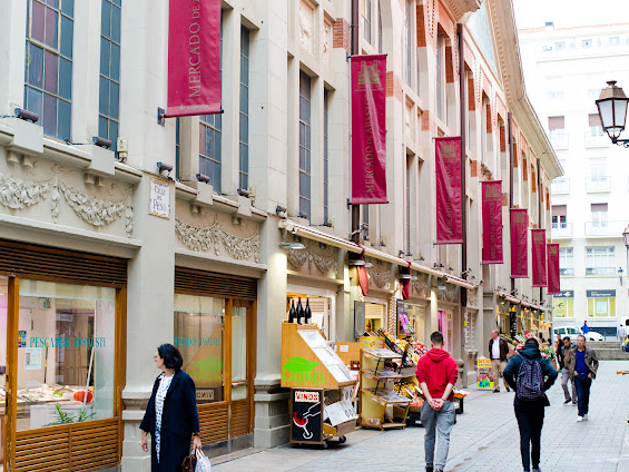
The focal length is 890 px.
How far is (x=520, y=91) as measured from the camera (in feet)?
149

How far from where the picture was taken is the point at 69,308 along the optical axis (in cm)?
1034

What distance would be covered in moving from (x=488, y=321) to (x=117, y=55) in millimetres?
27928

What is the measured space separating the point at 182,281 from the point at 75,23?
13.0ft

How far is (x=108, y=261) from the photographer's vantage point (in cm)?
1094

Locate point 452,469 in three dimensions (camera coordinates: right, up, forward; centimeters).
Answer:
(192, -324, 1242)

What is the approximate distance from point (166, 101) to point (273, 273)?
14.7ft

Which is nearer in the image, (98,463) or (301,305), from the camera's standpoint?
(98,463)

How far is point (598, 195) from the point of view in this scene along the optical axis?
80253 millimetres

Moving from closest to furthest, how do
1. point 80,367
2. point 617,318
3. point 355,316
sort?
point 80,367 < point 355,316 < point 617,318

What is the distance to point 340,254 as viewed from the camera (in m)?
18.7

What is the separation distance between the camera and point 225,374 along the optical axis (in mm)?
14259

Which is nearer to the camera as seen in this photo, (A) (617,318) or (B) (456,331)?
(B) (456,331)

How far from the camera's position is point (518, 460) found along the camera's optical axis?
1330cm

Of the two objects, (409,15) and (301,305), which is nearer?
(301,305)

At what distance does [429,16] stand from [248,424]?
1749 centimetres

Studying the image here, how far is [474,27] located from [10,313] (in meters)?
30.4

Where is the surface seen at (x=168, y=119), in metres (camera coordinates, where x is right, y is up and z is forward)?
(-1.95, 1.56, 11.91)

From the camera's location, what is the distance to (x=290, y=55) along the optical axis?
16.7 m

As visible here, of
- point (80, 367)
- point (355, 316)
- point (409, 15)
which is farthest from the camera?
point (409, 15)

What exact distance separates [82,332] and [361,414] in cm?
828

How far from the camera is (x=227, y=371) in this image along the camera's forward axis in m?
14.3

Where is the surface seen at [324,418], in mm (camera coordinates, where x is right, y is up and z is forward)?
(165, -2998, 14685)
